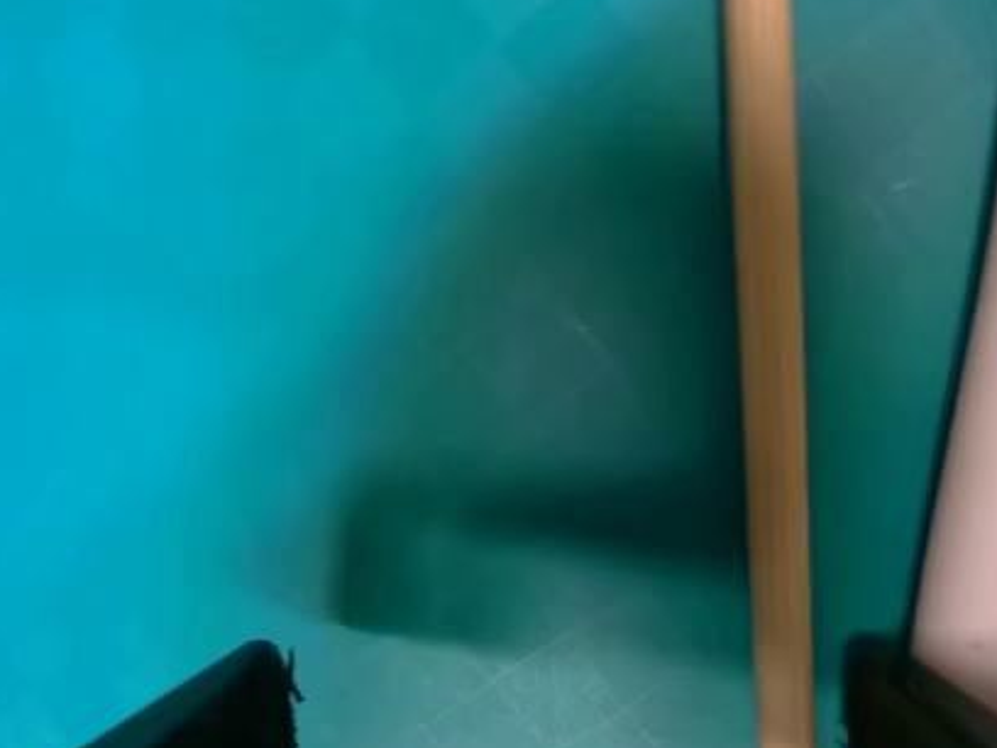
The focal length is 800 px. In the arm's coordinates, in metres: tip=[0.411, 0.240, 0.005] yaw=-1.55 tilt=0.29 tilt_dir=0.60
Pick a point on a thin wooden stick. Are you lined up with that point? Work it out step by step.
Thin wooden stick: pixel (761, 99)
Where the gripper would land: (577, 651)
Gap right in the image ~ 0.020 m
Gap up in the image ~ 0.068 m
Image right, in the arm's axes = (cos(yaw), sin(yaw)) = (cos(-1.55), sin(-1.55)) = (0.021, -1.000)
Image up, in the arm's axes = (-sin(yaw), cos(yaw)) = (1.000, 0.021)
Move = gap right * image right + gap up * image up = 0.020 * (0.021, -1.000) + 0.068 * (1.000, 0.021) = (0.068, -0.019) m
Goal = tip + move = (0.411, 0.240) + (0.068, -0.019) = (0.479, 0.221) m
Distance to move = sqrt(0.068**2 + (-0.019)**2) = 0.071 m
Lined up (within 0.02 m)? 0.071 >= 0.02, so no
